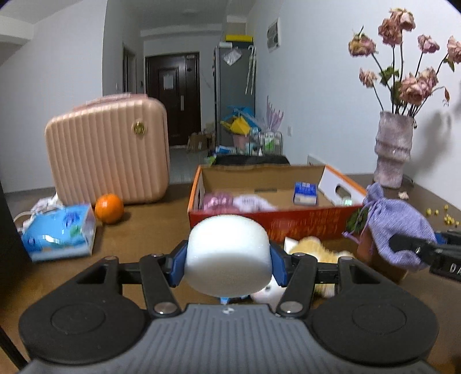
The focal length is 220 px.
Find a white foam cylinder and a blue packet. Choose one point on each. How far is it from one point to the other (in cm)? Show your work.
White foam cylinder: pixel (227, 253), depth ≈ 11.7 cm
Blue packet: pixel (304, 193), depth ≈ 47.4 cm
Offset across the image ≈ 17.6 cm
Depth offset = 47.4 − 11.7 = 35.7 cm
Distance = √(offset across the image² + depth offset²) = √(17.6² + 35.7²) = 39.8 cm
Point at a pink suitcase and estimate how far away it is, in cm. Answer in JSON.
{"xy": [109, 150], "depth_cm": 40.5}
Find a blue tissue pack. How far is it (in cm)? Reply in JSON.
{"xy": [57, 232], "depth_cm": 27.1}
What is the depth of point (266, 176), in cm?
52.7
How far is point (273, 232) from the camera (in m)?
0.32
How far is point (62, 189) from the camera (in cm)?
41.0
